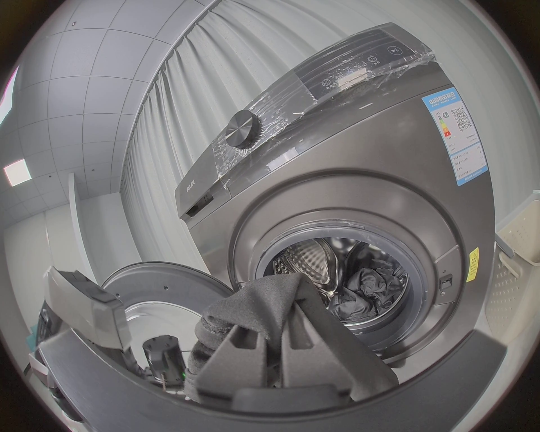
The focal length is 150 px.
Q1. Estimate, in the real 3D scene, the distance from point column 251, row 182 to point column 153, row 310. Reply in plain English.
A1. The estimated distance from point column 153, row 310 to point column 251, row 182 is 347 millimetres.

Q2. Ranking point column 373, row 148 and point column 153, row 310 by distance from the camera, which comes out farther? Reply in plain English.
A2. In this photo, of point column 373, row 148 and point column 153, row 310, the more distant one is point column 153, row 310.

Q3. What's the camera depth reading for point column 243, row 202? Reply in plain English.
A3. Looking through the camera, point column 243, row 202 is about 247 millimetres away.

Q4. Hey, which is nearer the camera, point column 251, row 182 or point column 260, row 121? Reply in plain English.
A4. Measured from the camera, the closer of point column 251, row 182 and point column 260, row 121 is point column 260, row 121.

